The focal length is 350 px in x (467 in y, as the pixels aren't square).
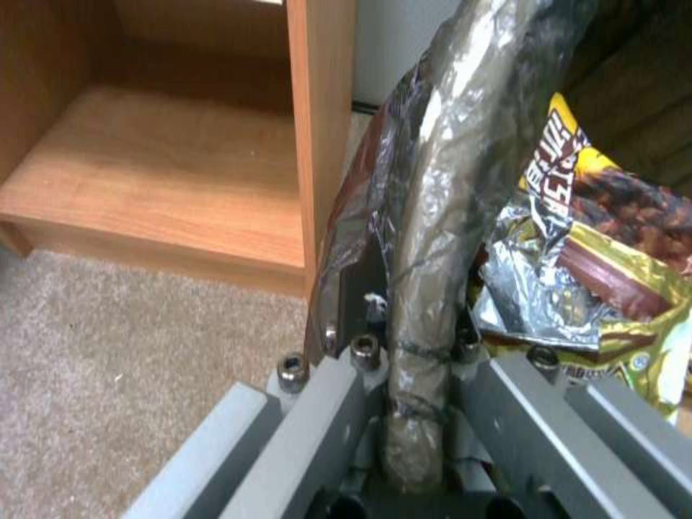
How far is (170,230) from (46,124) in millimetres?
221

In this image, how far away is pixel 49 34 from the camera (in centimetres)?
43.7

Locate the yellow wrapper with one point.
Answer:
(598,238)

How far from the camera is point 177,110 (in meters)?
0.487

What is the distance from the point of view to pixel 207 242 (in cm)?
38.7

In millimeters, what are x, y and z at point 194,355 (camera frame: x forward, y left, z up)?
(399, 172, -79)

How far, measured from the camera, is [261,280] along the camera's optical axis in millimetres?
428

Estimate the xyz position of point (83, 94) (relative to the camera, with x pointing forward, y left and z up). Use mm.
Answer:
(486, 366, 176)

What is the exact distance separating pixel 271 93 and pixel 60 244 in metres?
0.311

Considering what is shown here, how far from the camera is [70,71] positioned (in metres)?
0.470

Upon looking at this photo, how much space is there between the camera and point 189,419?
36.5 centimetres

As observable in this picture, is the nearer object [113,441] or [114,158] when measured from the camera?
[113,441]

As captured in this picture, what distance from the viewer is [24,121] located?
419mm

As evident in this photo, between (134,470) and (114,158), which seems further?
(114,158)

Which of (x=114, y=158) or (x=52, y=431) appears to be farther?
(x=114, y=158)

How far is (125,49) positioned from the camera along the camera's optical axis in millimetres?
546

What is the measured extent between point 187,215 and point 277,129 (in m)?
0.152

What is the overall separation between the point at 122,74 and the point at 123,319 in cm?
28.6
